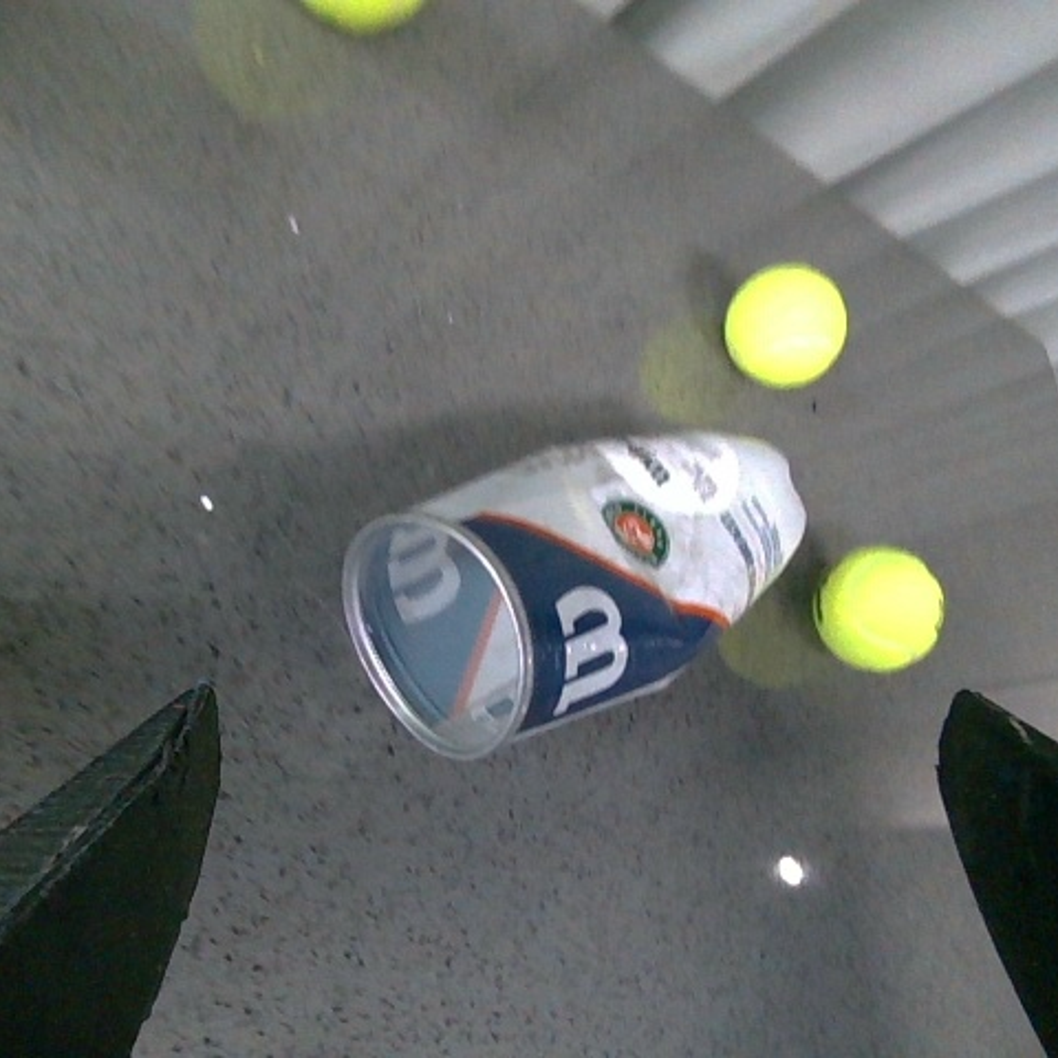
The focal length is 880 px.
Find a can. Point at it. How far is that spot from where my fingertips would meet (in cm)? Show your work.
Where the fingertips would meet: at (568, 727), depth ~ 10.2 cm
Can: at (547, 594), depth ~ 24.8 cm
Forward = object depth - fingertip depth = 24.8 - 10.2 = 14.6 cm
Right of the fingertips ~ 0.7 cm
Down from the fingertips ~ -0.7 cm
Straight-line distance = sqrt(forward**2 + right**2 + down**2) = sqrt(14.6**2 + 0.7**2 + (-0.7)**2) = 14.6 cm
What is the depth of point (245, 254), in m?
0.308
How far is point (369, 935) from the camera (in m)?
0.259
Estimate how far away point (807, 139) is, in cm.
67.1
